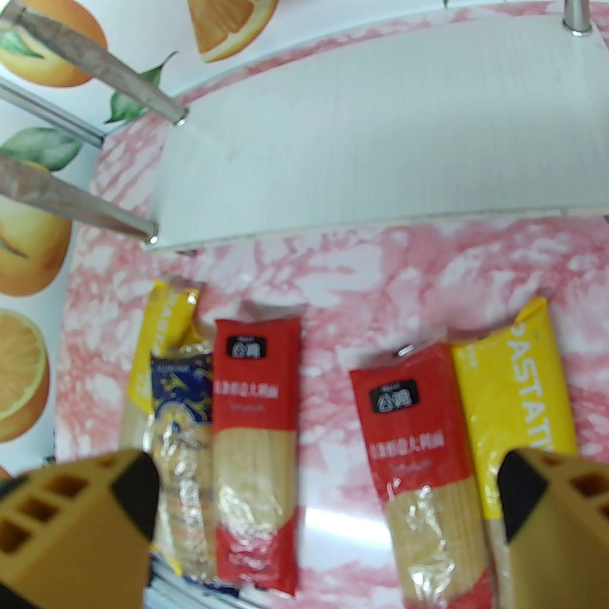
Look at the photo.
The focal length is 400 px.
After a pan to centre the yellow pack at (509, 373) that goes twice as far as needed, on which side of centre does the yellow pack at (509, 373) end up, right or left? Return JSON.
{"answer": "left"}
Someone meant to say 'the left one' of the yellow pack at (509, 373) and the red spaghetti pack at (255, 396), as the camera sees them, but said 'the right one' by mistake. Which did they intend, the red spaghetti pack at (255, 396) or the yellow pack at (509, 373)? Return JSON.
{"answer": "the red spaghetti pack"}
